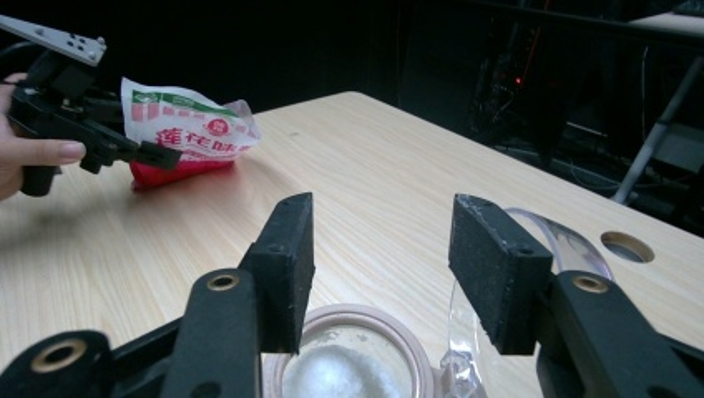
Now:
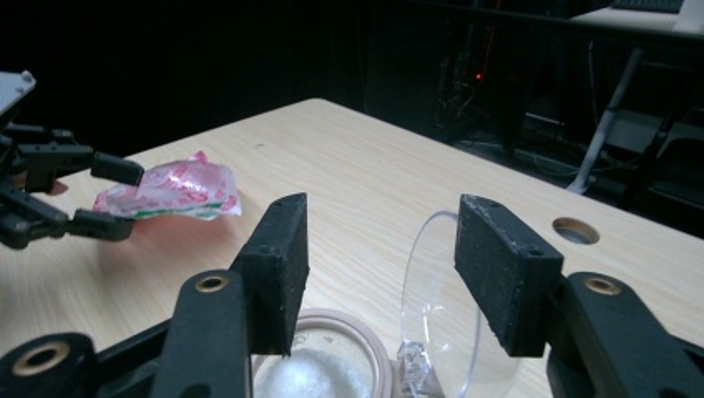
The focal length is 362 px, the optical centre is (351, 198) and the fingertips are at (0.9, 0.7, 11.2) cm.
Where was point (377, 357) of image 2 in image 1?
[418, 362]
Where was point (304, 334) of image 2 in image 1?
[337, 330]
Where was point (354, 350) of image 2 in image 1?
[390, 352]
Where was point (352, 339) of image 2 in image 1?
[389, 340]
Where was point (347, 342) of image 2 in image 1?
[383, 343]
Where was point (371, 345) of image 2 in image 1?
[410, 349]
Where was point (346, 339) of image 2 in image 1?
[381, 339]
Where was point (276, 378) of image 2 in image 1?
[306, 374]
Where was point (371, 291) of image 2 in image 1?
[403, 291]
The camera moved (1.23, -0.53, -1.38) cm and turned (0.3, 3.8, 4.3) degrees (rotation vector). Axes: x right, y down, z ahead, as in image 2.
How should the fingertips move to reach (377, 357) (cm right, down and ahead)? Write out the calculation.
Match in image 1: (418, 362)
Lens distortion: small
Without the rotation = (418, 362) rotated by (-0.3, -3.8, -4.3) degrees = (406, 358)
Disparity in x = 406 − 377 = 29 px
Pixels from centre = 406 − 351 = 55 px
Depth = (focal length × move right − pixels from centre × move ahead) ÷ disparity = (362 × 1.23 − 55 × (-1.38)) ÷ 29 = (445.26 − (-75.9)) ÷ 29 = 521.16 ÷ 29 = 18.0 cm
Right of the camera = (x − centre x) × depth ÷ focal length = (377 − 351) × 18.0 ÷ 362 = 1.3 cm
Down from the camera = (y − centre y) × depth ÷ focal length = (357 − 198) × 18.0 ÷ 362 = 7.9 cm
Offset = (right, down, depth) − fingertips = (1.3, 7.9, 18.0) − (0.9, 0.7, 11.2) = (0.4, 7.2, 6.8) cm
Would the fingertips close on that exact spot? no
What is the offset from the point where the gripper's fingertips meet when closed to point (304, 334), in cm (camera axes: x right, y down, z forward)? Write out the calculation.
Match in image 1: (337, 330)
Lens distortion: small
Without the rotation = (337, 330) rotated by (-0.3, -3.8, -4.3) degrees = (323, 334)
Disparity in x = 323 − 304 = 19 px
Pixels from centre = 323 − 351 = -28 px
Depth = (focal length × move right − pixels from centre × move ahead) ÷ disparity = (362 × 1.23 − (-28) × (-1.38)) ÷ 19 = (445.26 − 38.64) ÷ 19 = 406.62 ÷ 19 = 21.4 cm
Right of the camera = (x − centre x) × depth ÷ focal length = (304 − 351) × 21.4 ÷ 362 = -2.8 cm
Down from the camera = (y − centre y) × depth ÷ focal length = (334 − 198) × 21.4 ÷ 362 = 8.0 cm
Offset = (right, down, depth) − fingertips = (-2.8, 8.0, 21.4) − (0.9, 0.7, 11.2) = (-3.7, 7.3, 10.2) cm
Would the fingertips close on that exact spot? no
